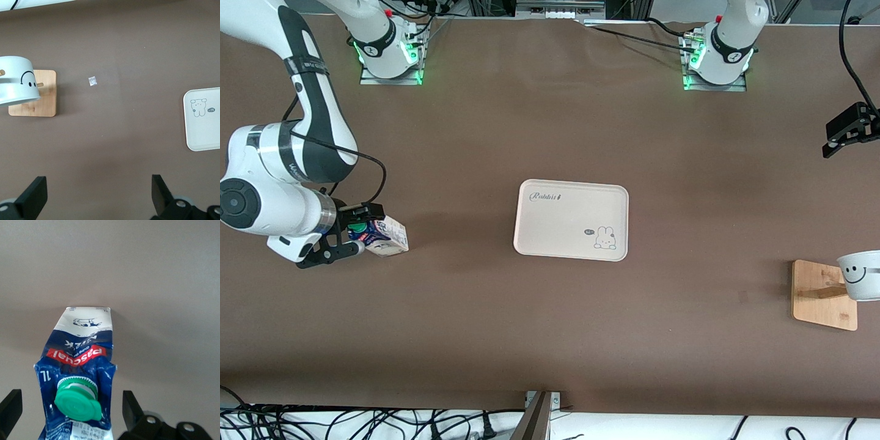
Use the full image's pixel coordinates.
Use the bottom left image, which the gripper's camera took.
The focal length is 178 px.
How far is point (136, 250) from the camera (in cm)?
26.4
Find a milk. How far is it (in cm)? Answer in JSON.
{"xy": [79, 375], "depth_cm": 12.9}
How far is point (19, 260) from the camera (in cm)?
28.2
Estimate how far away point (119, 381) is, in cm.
34.8
